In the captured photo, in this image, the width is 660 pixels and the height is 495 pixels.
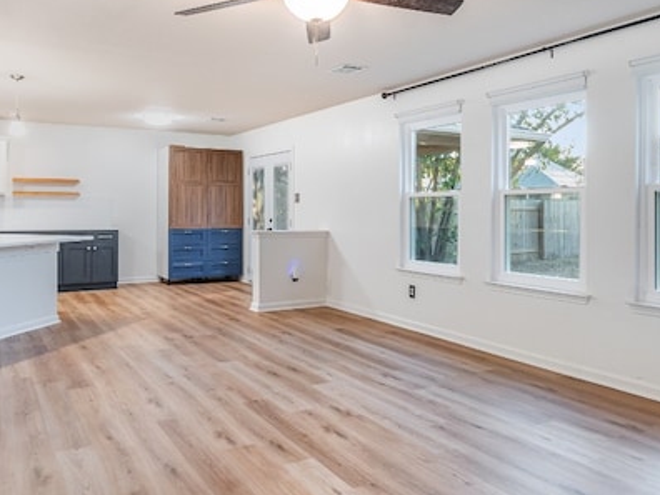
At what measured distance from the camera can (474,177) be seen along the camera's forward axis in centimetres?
502

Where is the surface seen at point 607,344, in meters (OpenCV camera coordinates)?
(1.92, 0.67, 4.03)

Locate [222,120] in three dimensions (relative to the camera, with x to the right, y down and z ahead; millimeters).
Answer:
(-1555, -1829, 7953)

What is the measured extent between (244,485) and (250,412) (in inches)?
35.2

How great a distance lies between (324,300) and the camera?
708cm

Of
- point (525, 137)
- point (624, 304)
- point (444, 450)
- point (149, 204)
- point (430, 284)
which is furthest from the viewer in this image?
point (149, 204)

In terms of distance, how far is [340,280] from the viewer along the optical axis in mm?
6840

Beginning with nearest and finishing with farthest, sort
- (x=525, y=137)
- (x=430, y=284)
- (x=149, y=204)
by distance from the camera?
(x=525, y=137)
(x=430, y=284)
(x=149, y=204)

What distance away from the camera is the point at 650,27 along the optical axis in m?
3.71

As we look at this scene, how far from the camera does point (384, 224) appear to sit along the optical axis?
6.14 metres

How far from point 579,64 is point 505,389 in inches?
94.6

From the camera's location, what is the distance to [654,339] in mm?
3763

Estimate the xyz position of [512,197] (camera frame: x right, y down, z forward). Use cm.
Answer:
(154, -43, 480)

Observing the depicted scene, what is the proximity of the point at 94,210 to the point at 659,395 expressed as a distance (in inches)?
303

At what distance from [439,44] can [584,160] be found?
139cm

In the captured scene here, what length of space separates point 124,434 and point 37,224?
6223mm

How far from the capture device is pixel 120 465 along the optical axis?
2.63m

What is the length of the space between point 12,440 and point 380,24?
339 cm

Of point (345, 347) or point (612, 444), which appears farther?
point (345, 347)

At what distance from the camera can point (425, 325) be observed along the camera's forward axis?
559 centimetres

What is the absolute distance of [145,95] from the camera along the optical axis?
620 centimetres

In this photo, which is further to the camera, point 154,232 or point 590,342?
point 154,232

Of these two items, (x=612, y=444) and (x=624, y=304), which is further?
(x=624, y=304)
